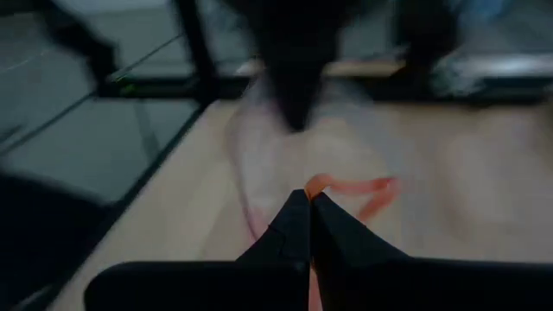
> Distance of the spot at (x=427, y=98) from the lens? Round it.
0.45m.
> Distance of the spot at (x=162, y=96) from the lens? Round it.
0.56m.
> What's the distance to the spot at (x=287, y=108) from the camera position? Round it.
0.13m.
